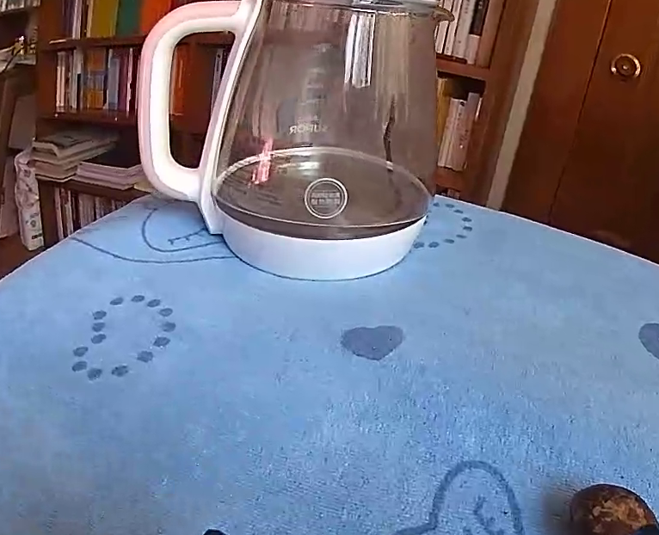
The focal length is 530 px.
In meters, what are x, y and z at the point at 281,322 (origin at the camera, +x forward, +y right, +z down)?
(0.281, -0.026, 0.028)

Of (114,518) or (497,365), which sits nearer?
(114,518)

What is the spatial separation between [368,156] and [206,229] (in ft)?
0.42

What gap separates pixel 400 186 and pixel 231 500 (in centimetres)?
21.5

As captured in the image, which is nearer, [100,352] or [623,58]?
[100,352]

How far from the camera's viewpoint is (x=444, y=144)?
1.18 m

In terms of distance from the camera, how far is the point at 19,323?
25.4 centimetres

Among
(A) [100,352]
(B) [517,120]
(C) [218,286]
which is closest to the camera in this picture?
(A) [100,352]

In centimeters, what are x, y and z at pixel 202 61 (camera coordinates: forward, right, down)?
(139.3, -37.1, -58.9)

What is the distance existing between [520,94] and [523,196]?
275 millimetres

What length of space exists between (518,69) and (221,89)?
3.561 ft

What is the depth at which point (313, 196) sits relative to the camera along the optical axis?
308mm

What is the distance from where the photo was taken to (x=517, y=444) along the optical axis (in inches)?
8.54

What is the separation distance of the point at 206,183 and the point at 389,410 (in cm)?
20.0

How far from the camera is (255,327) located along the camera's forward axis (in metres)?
0.28

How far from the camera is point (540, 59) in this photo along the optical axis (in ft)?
3.89

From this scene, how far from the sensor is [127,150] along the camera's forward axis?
179.9 centimetres

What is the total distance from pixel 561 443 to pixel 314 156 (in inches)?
8.29

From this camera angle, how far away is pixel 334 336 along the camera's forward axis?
27.4 cm

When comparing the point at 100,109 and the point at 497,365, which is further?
the point at 100,109

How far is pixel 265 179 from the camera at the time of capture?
321mm

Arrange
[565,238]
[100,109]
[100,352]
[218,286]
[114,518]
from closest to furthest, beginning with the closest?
[114,518] < [100,352] < [218,286] < [565,238] < [100,109]

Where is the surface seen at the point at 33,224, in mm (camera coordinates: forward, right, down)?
(1915, -1202, -234)
